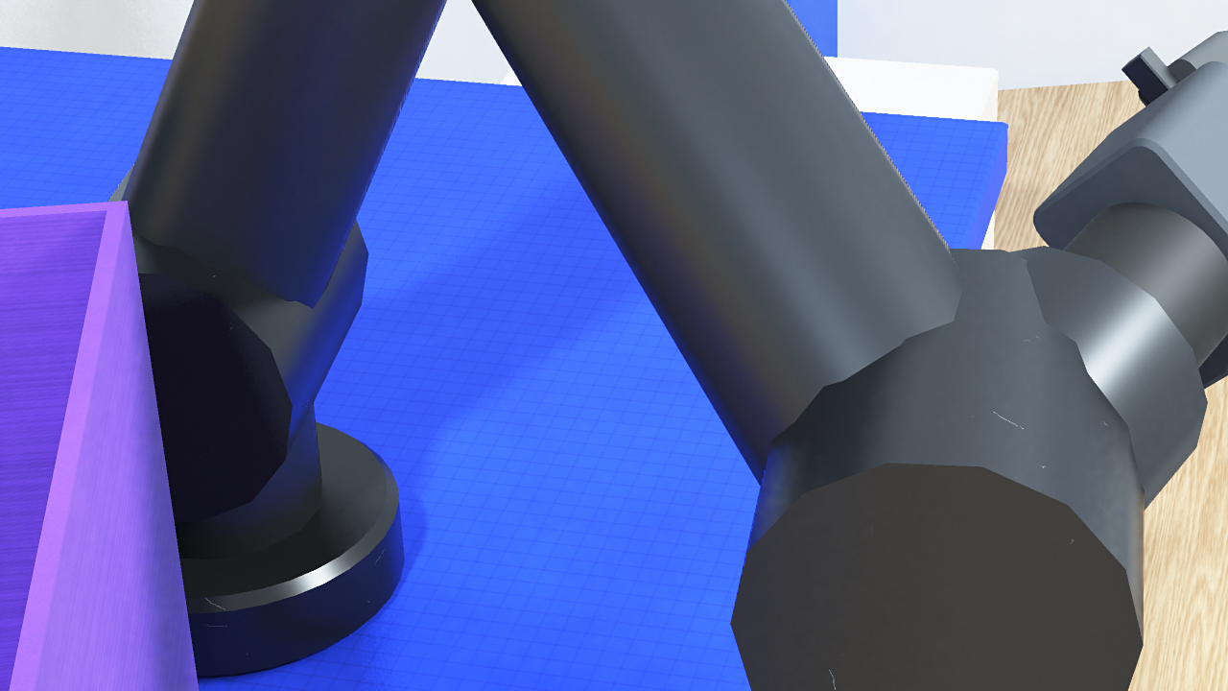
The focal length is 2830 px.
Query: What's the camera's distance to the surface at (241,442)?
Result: Around 0.964 m.
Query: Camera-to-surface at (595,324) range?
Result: The depth is 1.219 m.
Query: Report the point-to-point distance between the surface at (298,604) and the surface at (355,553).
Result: 0.029 m or so.
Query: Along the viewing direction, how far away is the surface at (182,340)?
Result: 0.947 m, roughly.
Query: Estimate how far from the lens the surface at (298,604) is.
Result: I'd say 1.000 m.
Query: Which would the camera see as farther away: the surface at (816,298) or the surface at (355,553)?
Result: The surface at (355,553) is farther.
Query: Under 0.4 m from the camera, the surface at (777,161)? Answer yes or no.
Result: No
